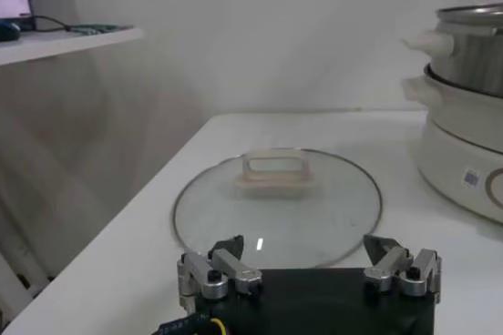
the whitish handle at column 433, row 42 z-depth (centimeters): 33.6
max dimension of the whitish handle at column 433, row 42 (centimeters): 5.4
